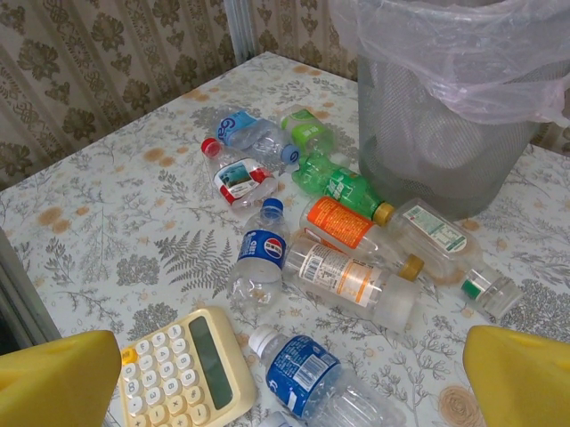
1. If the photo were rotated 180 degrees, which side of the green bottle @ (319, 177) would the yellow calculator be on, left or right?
right
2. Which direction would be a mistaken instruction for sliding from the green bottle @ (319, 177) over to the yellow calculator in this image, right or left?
right
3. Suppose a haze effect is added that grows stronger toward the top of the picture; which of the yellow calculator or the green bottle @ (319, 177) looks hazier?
the green bottle
